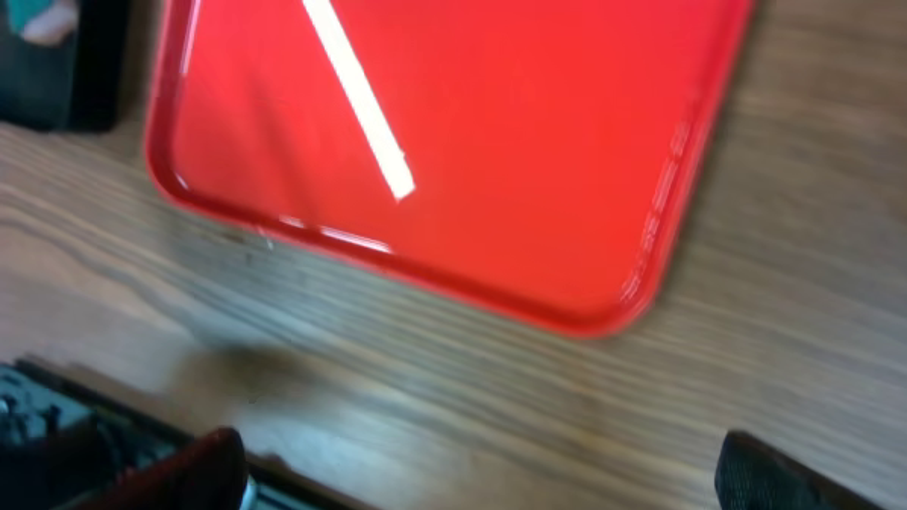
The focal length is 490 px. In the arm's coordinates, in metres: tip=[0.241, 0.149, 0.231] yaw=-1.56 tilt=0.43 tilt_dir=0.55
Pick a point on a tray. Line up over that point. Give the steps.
Tray: at (457, 141)
Where the gripper would land: (567, 302)
Error right in the image ≈ -0.077 m
Error up in the image ≈ 0.109 m
Image right, in the arm's axes = (cos(yaw), sin(yaw)) = (cos(-1.56), sin(-1.56)) = (0.011, -1.000)
Image up, in the arm's axes = (-sin(yaw), cos(yaw)) = (1.000, 0.011)
Move = error right × image right + error up × image up = -0.077 × (0.011, -1.000) + 0.109 × (1.000, 0.011) = (0.108, 0.078) m
Target = tip + move = (0.241, 0.149) + (0.108, 0.078) = (0.349, 0.227) m
Distance to move = √(0.108² + 0.078²) = 0.133 m
Lined up to begin with (within 0.02 m)? 0.133 ≥ 0.02, so no
